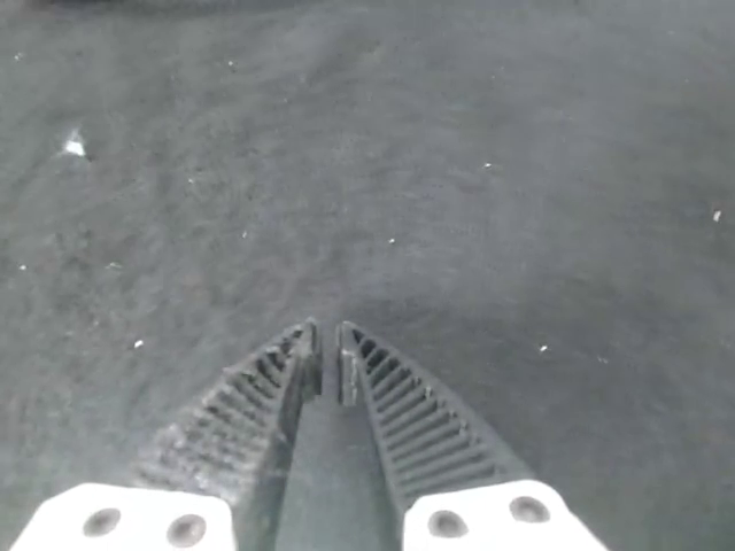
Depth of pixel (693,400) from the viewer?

0.131 metres.

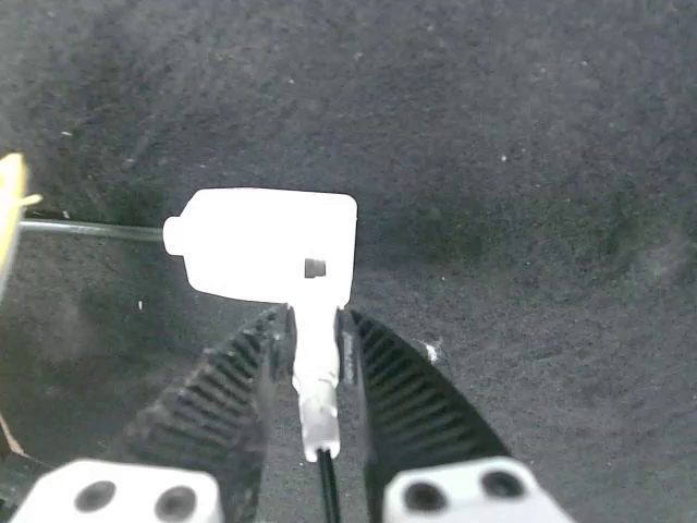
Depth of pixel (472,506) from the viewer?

0.072 metres.

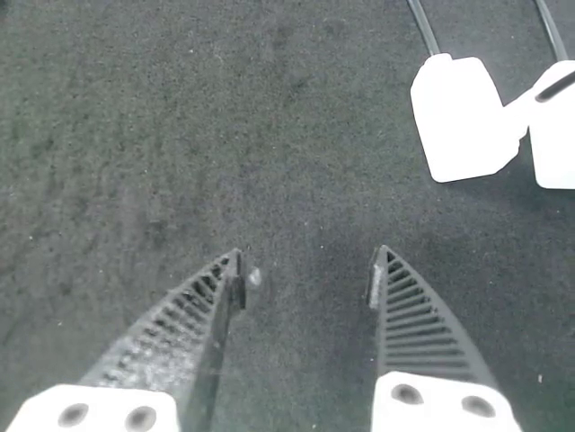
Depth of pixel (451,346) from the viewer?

0.095 metres.

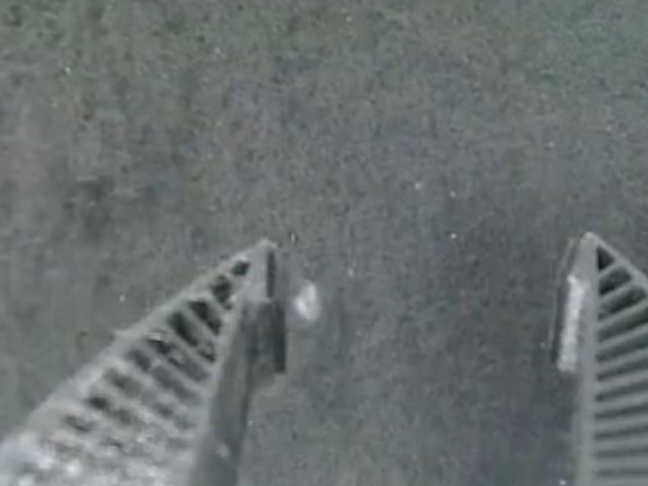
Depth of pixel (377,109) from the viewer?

0.177 metres.

